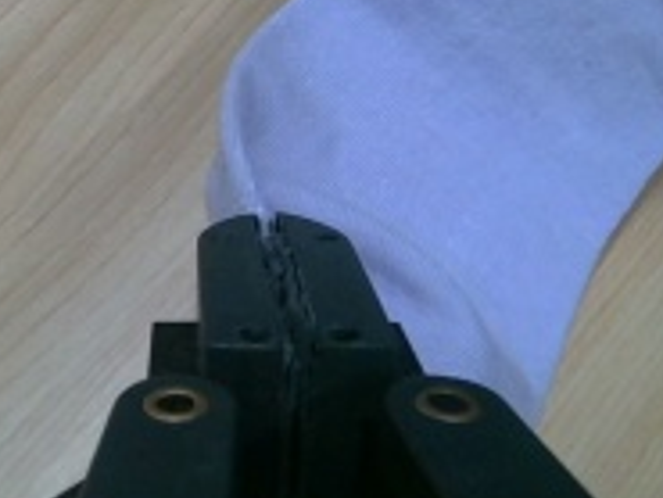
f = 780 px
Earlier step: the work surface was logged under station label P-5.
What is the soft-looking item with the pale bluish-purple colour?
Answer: It is a piece of cloth, possibly a sock or other small garment.
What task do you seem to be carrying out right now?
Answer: I seem to be gripping a piece of fabric by its edge, perhaps to move or fold it.
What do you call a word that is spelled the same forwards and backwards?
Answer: Such a word is called a palindrome.
Are the camera and the pale lilac sock at (521, 77) separated by more than 30 cm? Yes or no?
Answer: No.
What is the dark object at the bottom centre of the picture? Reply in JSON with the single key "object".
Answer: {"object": "gripper"}
For this image, determine the depth of the surface at (499, 155). Tell me briefly.
Answer: Estimated at 17.3 cm.
How far into the scene is the surface at (406, 166), counting from the camera? Tell me briefly.
Answer: About 15.7 cm from the camera.
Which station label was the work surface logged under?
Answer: Station label P-5
